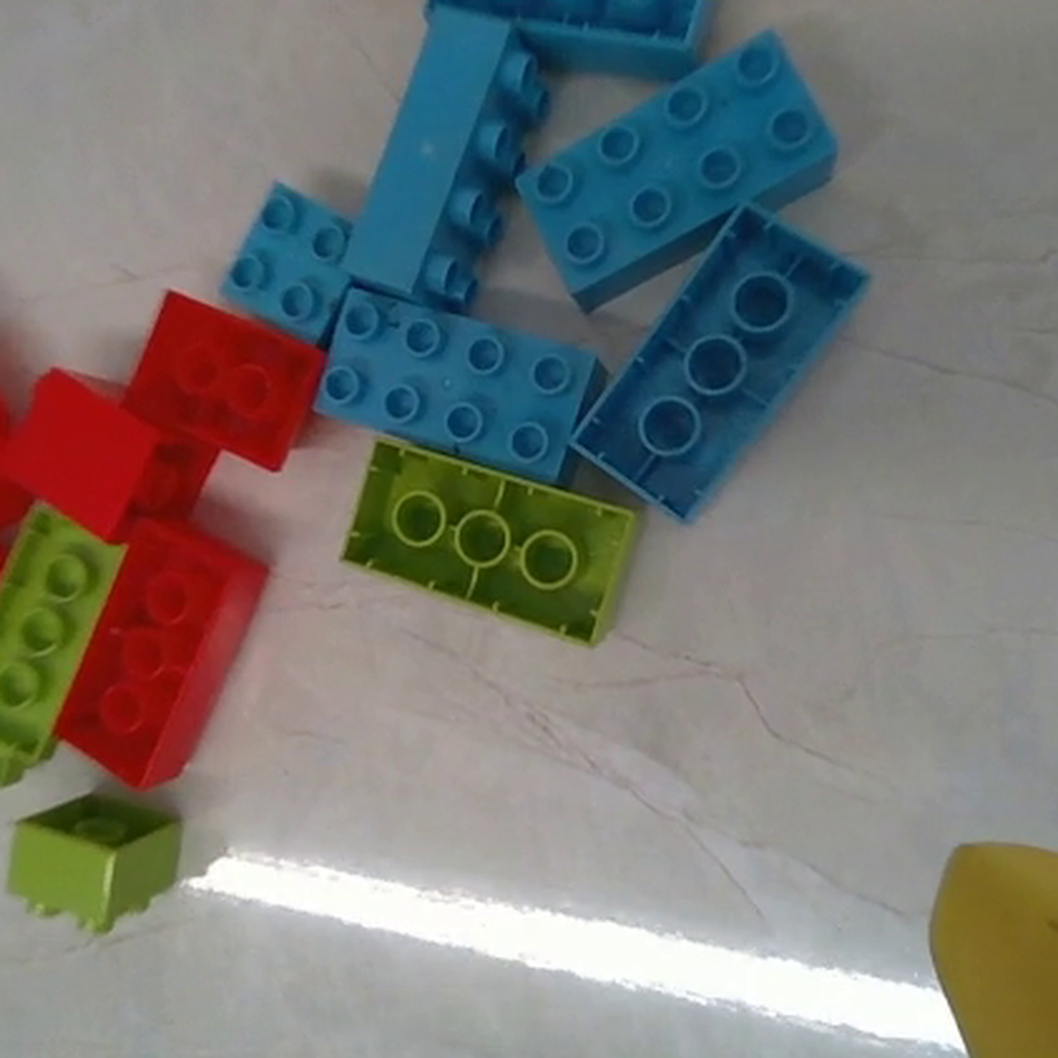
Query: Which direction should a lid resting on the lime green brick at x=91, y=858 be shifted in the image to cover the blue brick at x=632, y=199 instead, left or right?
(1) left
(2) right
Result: (2) right
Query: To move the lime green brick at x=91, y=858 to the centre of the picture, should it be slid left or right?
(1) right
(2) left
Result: (1) right
